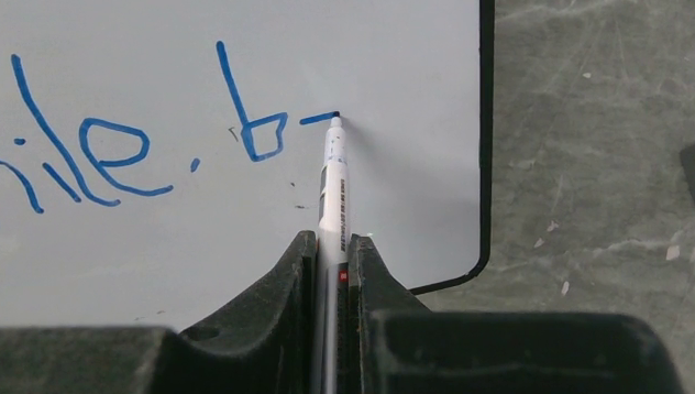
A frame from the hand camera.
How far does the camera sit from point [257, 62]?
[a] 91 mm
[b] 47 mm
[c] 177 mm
c
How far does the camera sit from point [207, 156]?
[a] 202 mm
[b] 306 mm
a
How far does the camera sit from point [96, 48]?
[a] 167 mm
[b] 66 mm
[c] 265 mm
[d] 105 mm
a
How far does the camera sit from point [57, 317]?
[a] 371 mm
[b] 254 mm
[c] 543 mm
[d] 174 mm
b
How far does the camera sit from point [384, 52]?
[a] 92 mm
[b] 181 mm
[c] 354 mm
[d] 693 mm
b
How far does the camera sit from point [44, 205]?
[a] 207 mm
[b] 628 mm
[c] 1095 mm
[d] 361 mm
a
